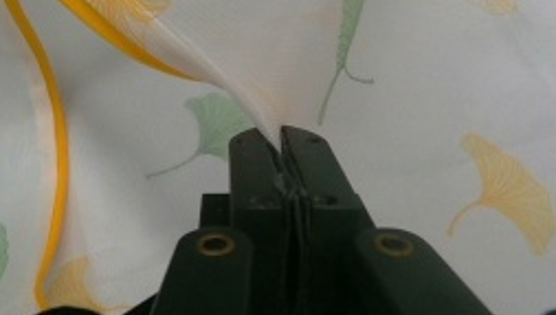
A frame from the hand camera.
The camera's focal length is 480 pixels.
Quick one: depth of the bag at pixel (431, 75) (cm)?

26.2 centimeters

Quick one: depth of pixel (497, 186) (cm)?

24.0 centimeters

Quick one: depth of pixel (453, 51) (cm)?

26.8 centimeters

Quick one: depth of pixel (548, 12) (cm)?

27.6 centimeters

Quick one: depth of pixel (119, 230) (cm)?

23.2 centimeters

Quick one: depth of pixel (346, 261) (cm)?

7.7 centimeters

